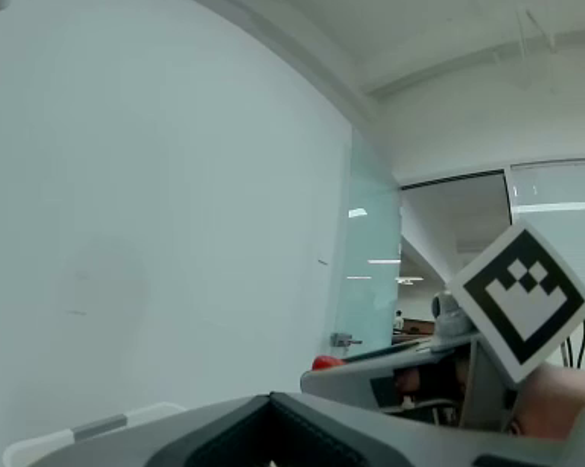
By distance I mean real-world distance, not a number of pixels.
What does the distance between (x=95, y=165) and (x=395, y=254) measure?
77.33 inches

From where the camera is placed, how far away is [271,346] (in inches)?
38.05

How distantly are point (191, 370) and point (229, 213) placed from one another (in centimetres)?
62.6

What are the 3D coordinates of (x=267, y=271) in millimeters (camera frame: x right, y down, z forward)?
(-111, 168, 1006)

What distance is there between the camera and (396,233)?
1904mm

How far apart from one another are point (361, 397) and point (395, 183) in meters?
2.140

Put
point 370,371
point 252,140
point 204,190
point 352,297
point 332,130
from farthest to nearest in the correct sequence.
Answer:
point 332,130
point 352,297
point 252,140
point 204,190
point 370,371

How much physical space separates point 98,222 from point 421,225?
10.752 feet

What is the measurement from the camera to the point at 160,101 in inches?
29.57

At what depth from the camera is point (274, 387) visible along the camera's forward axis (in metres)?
0.947

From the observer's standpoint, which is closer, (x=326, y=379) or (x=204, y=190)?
(x=326, y=379)

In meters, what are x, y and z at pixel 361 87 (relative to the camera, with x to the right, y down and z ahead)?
(0.727, -1.537, 2.269)

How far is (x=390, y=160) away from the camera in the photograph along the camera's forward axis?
2.265m

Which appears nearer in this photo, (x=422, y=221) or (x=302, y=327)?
(x=302, y=327)

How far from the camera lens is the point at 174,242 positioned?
2.411 ft

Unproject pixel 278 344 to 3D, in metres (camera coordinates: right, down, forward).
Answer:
(-0.063, 0.522, 0.995)

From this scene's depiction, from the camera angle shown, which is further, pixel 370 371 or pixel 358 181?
pixel 358 181

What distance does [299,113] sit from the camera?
4.273 feet

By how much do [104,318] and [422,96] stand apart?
307.6cm

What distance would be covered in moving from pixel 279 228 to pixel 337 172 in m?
0.653

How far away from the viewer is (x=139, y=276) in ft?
2.079

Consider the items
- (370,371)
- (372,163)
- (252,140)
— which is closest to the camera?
(370,371)

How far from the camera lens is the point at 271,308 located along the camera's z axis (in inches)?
39.18
